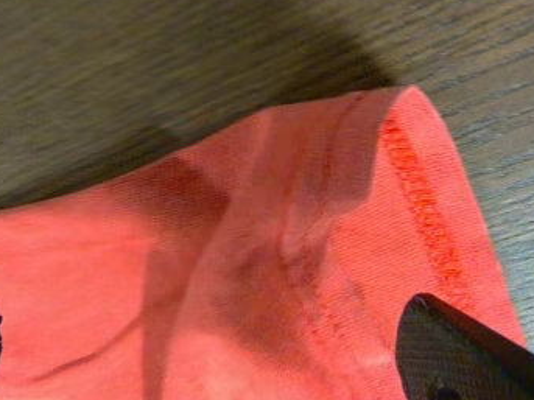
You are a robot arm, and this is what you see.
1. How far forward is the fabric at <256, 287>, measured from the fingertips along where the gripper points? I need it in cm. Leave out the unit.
1.7
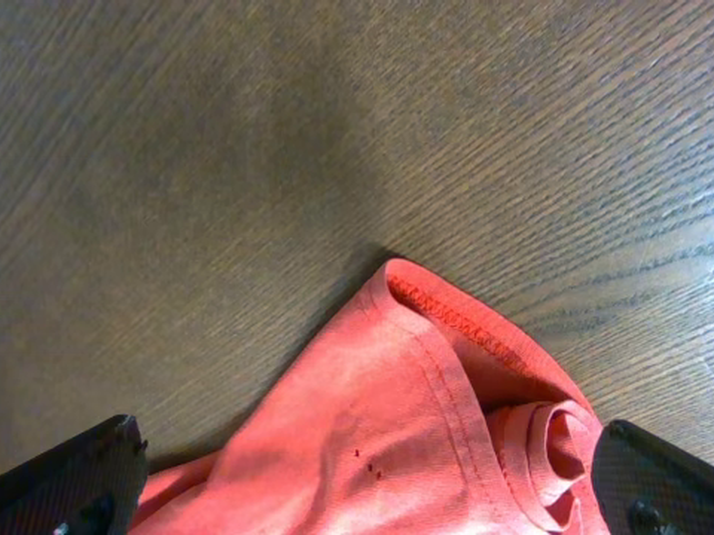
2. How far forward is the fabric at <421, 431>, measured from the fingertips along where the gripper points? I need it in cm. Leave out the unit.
6.6
